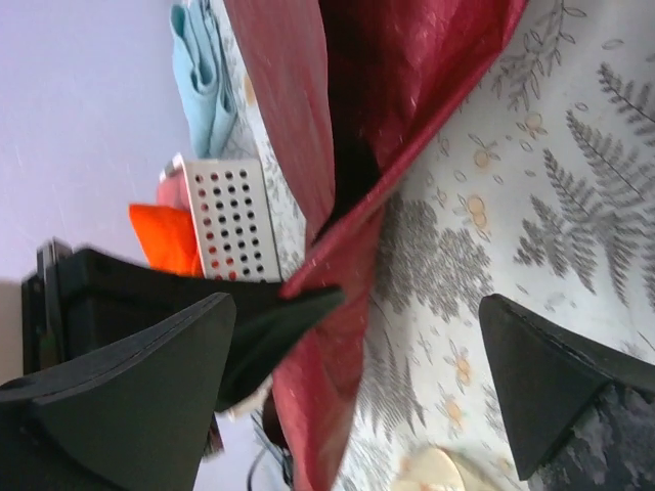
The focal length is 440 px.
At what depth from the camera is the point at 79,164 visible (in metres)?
0.670

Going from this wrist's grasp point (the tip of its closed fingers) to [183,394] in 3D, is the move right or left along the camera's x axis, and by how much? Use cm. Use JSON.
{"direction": "left", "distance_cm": 4.6}

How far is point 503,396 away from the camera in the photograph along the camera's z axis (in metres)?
0.126

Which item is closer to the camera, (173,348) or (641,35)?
(173,348)

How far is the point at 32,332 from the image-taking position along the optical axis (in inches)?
6.55

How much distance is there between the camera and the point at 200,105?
539 mm

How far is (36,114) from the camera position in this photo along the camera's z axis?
64.4cm

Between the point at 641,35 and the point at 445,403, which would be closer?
the point at 641,35

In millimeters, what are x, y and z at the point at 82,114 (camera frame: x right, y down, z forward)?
(-356, -192, 669)

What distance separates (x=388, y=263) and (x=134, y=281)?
171 millimetres

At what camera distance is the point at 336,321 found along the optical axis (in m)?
0.257

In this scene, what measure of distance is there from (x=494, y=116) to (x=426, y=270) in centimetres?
10.3

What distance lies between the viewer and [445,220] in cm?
24.3

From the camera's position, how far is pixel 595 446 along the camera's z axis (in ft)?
0.249

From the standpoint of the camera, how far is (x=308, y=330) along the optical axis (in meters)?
0.229

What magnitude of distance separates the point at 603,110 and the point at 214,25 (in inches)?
19.59

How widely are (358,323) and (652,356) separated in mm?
161

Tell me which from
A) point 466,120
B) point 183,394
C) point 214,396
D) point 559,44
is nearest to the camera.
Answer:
point 183,394

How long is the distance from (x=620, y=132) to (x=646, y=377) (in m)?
0.111

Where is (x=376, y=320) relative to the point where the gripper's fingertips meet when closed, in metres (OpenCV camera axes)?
(0.027, 0.037, 0.186)

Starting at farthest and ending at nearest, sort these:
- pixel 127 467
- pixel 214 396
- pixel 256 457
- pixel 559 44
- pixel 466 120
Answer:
pixel 256 457, pixel 466 120, pixel 559 44, pixel 214 396, pixel 127 467

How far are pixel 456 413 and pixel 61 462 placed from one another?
9.51 inches

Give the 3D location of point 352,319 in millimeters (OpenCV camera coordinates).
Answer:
(16, 45, 270)

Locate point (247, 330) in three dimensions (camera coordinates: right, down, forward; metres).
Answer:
(-0.035, 0.038, 0.200)

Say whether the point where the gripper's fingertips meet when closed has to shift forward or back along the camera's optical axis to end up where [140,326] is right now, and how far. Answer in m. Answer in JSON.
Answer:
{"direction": "forward", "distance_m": 0.021}

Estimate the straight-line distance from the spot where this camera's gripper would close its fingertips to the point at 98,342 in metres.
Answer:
0.087

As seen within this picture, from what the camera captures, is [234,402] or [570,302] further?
[234,402]
